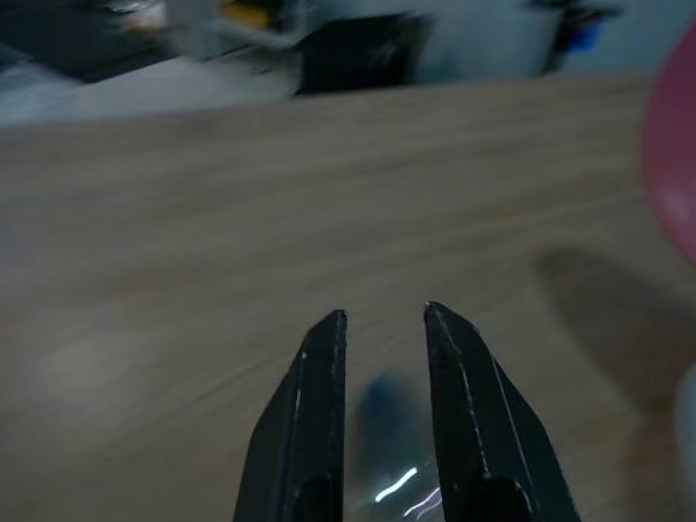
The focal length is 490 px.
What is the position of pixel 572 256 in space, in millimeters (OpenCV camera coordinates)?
(164, -3, 354)

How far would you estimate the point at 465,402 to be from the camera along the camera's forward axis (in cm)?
7.7

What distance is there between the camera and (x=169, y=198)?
0.378 metres

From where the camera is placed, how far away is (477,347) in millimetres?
88

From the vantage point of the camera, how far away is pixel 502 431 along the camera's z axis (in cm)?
7.1

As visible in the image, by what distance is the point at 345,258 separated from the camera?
34.0cm

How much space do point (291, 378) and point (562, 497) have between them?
1.74 inches

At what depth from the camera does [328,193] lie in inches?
15.73

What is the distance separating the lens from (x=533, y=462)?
6.7 cm

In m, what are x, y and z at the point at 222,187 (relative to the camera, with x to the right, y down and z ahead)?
(-0.102, -0.060, 0.395)

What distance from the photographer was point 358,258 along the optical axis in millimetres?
341

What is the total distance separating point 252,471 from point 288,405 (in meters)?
0.011

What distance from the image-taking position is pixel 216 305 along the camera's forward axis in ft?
0.973

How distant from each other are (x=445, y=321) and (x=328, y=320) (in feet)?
0.078

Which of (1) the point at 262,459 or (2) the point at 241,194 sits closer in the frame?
(1) the point at 262,459

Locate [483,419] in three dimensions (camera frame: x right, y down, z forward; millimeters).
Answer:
(20, 24, 73)

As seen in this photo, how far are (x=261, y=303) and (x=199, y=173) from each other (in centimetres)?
16.4

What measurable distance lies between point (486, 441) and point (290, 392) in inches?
1.24
